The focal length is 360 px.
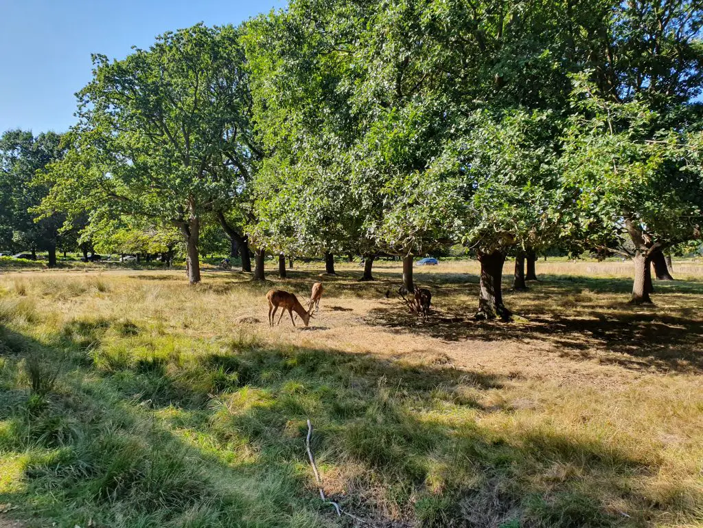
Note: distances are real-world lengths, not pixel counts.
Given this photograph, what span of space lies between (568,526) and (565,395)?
3.31 m

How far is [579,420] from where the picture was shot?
5.24 m

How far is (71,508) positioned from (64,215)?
5129 centimetres

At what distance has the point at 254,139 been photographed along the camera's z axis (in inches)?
733

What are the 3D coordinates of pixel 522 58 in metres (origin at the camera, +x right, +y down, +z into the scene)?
(3.88, -4.68, 8.16)

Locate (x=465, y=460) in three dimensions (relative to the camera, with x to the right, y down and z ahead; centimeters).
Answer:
(135, 232, 423)

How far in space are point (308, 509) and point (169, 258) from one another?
51.8m

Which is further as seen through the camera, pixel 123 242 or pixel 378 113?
pixel 123 242

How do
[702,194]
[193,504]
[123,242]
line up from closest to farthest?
[193,504]
[702,194]
[123,242]

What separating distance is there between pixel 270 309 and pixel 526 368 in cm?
748

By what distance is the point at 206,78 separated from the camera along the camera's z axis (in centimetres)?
2030

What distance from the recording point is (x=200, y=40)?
1886 centimetres

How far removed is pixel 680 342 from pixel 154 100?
24077 mm

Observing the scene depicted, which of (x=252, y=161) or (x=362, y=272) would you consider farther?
(x=362, y=272)

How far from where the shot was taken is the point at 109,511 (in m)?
3.04

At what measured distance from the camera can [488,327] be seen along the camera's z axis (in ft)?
40.0

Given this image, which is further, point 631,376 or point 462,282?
point 462,282

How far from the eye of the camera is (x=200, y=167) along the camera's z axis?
20.4m

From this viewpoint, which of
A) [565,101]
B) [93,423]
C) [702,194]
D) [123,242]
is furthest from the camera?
[123,242]

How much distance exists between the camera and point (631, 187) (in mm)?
5902

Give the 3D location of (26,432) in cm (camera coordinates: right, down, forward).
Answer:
(-355, 184, 391)

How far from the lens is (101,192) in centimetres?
1939

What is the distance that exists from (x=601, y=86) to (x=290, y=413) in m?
11.7
